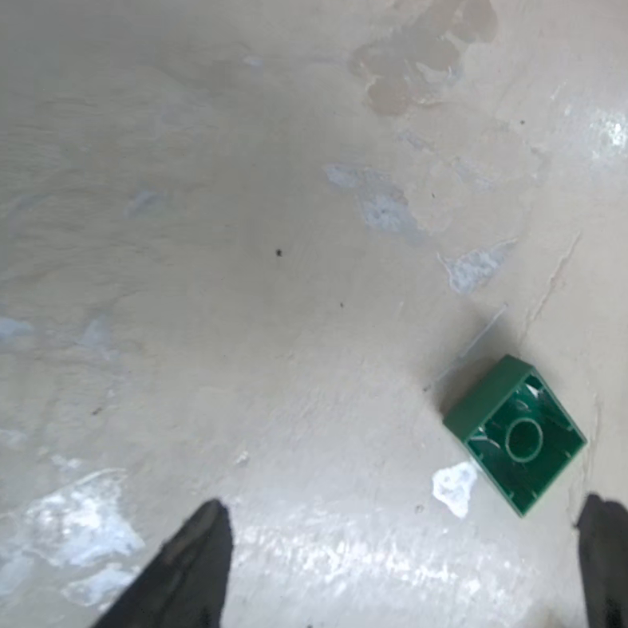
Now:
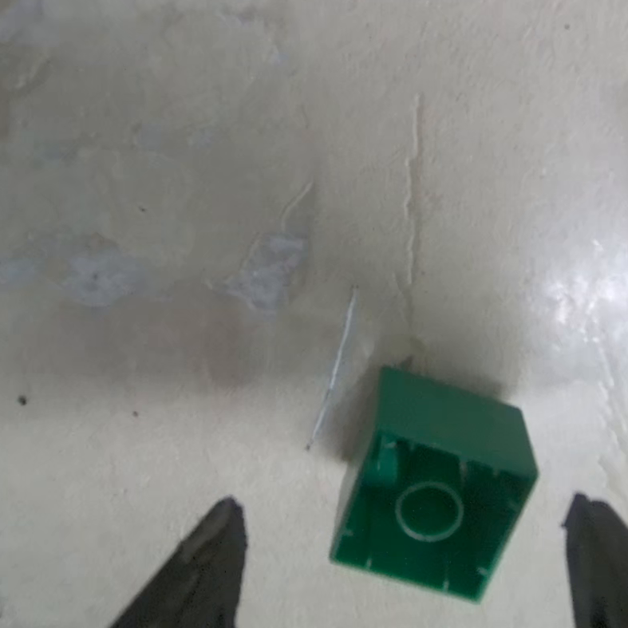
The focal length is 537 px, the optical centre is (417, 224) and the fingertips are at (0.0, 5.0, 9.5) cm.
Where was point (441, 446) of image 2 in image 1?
[550, 399]
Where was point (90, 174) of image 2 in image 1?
[421, 162]
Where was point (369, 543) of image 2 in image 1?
[478, 446]
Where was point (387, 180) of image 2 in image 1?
[549, 260]
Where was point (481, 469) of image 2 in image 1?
[561, 423]
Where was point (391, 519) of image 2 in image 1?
[503, 435]
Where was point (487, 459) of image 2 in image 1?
[568, 418]
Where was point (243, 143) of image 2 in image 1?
[499, 199]
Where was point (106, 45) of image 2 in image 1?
[470, 116]
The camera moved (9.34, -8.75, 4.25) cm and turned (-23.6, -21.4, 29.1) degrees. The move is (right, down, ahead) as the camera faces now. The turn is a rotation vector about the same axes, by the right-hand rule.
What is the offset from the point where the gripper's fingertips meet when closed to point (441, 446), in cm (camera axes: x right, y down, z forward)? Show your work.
Match in image 1: (550, 399)
Lens distortion: small
Corrected for the turn = (550, 399) rotated by (23.6, 21.4, -29.1) degrees = (812, 31)
Parallax in y = 31 - 446 = -415 px
Pixels from centre = 31 - 224 = -193 px
Depth = (focal length × move down - pixels from centre × move ahead) / parallax = (537 × (-8.75) - (-193) × 4.25) / (-415) = (-4698.75 - (-820.25)) / (-415) = -3878.5 / (-415) = 9.3 cm
Right of the camera ≈ 0.4 cm
Down from the camera ≈ 3.6 cm
Offset = (right, down, depth) - fingertips = (0.4, 3.6, 9.3) - (0.0, 5.0, 9.5) = (0.4, -1.4, -0.2) cm
Between the fingers? maybe
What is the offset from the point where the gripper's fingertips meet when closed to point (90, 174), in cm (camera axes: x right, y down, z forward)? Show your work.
Match in image 1: (421, 162)
Lens distortion: small
Corrected for the turn = (421, 162) rotated by (23.6, 21.4, -29.1) degrees = (538, -144)
Parallax in x = 538 - 90 = 448 px
Pixels from centre = 538 - 417 = 121 px
Depth = (focal length × move right - pixels from centre × move ahead) / parallax = (537 × 9.34 - 121 × 4.25) / 448 = (5015.58 - 514.25) / 448 = 4501.33 / 448 = 10.0 cm
Right of the camera = (x - centre x) × depth / focal length = (90 - 417) × 10.0 / 537 = -6.1 cm
Down from the camera = (y - centre y) × depth / focal length = (174 - 224) × 10.0 / 537 = -0.9 cm
Offset = (right, down, depth) - fingertips = (-6.1, -0.9, 10.0) - (0.0, 5.0, 9.5) = (-6.1, -5.9, 0.5) cm
Between the fingers? no
